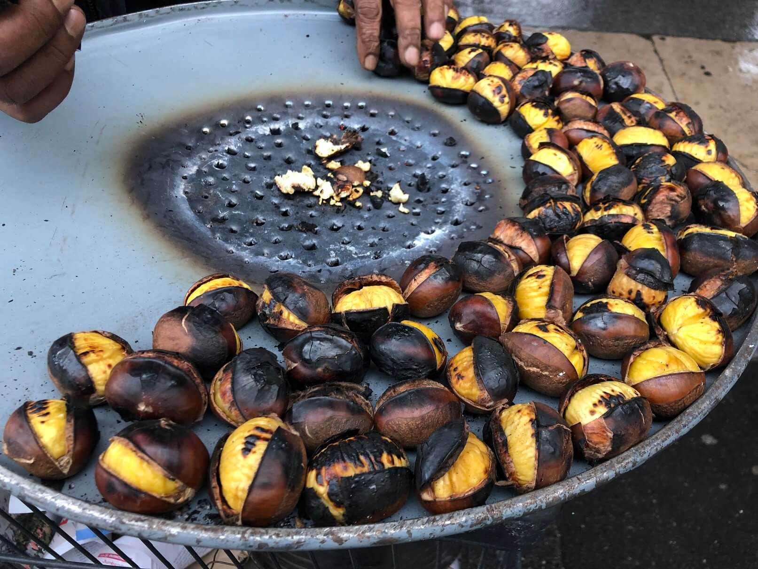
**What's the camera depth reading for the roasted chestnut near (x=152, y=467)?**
About 27.3 centimeters

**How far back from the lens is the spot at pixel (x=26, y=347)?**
About 31.6 centimeters

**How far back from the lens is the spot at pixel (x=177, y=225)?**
About 36.0 centimeters

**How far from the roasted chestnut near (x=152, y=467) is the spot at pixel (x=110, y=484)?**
About 1.3 centimeters

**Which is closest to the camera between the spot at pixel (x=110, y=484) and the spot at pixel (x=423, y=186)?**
The spot at pixel (x=110, y=484)

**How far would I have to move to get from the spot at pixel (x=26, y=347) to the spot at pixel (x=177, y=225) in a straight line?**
About 7.6 centimeters

